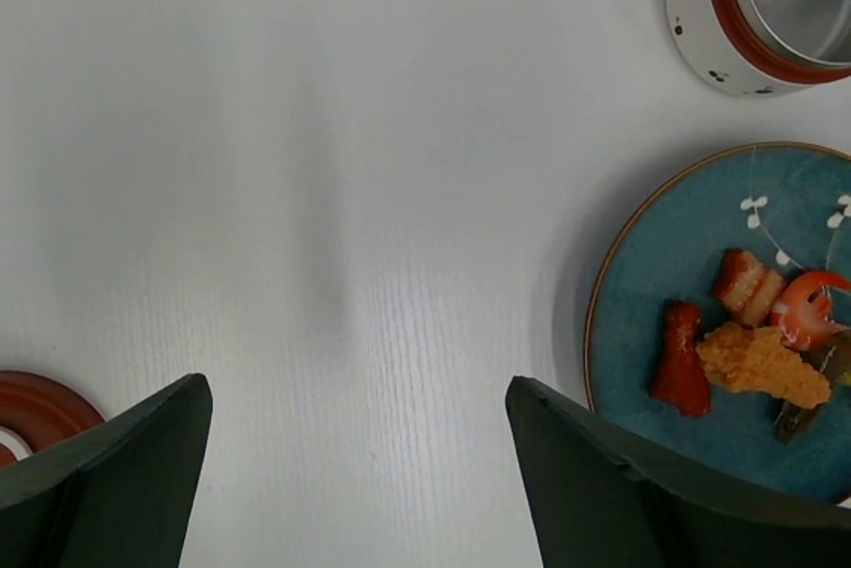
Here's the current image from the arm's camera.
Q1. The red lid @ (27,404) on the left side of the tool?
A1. Yep.

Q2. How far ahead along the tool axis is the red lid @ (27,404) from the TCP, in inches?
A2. 2.9 in.

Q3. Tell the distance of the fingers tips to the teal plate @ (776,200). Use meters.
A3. 0.297 m.

